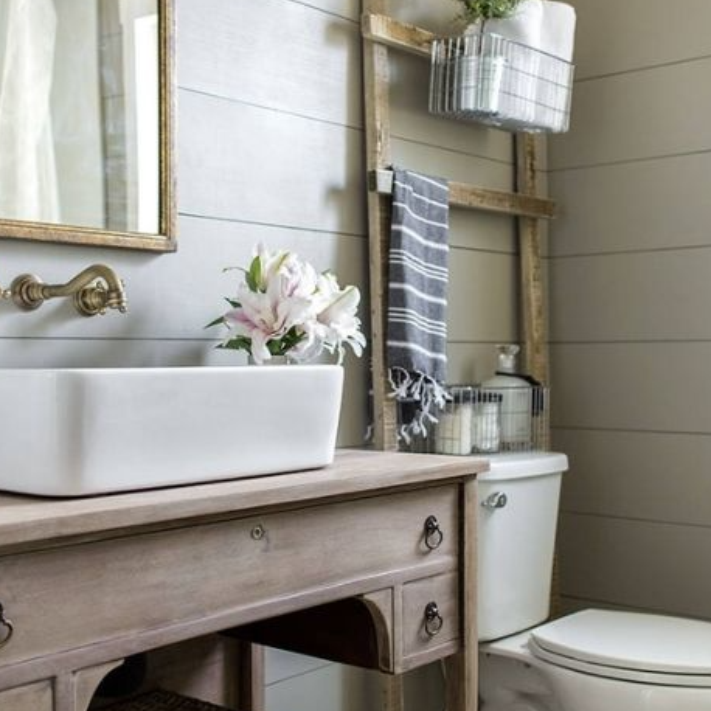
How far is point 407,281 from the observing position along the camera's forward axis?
6.88 ft

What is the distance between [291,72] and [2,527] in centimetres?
121

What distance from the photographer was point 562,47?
2354mm

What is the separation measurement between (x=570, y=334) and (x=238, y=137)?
3.59 feet

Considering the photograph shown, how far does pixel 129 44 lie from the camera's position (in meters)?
1.69

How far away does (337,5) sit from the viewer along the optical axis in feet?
6.91

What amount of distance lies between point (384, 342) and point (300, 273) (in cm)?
51

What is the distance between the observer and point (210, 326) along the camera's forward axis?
1.78m

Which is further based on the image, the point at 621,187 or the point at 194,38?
the point at 621,187

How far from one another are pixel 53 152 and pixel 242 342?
0.39 meters

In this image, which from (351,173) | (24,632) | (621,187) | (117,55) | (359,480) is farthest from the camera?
(621,187)

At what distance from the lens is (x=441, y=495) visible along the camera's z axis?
1.64 meters

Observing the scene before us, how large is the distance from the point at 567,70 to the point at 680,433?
838mm

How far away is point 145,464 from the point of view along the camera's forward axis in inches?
48.7

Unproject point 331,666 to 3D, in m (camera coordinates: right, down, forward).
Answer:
(-0.05, 0.59, 2.06)

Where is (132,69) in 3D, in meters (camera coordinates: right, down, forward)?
(-0.34, -0.44, 1.70)

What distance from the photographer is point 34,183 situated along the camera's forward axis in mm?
1568

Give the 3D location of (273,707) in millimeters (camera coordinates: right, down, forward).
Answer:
(-145, 626, 1941)

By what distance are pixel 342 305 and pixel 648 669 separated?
84 centimetres

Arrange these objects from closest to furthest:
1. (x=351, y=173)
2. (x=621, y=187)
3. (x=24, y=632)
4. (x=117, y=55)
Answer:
(x=24, y=632)
(x=117, y=55)
(x=351, y=173)
(x=621, y=187)

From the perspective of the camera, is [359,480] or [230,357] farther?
[230,357]

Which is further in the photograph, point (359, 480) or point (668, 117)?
point (668, 117)

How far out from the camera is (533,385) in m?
2.41
